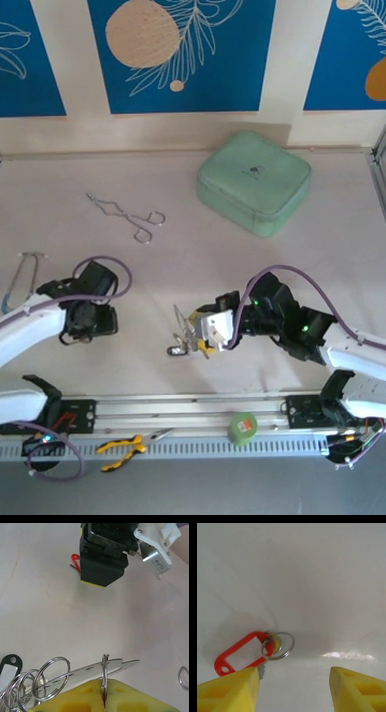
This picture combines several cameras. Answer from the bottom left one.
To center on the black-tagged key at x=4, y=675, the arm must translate left.
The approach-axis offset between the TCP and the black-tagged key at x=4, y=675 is 8.4 centimetres.
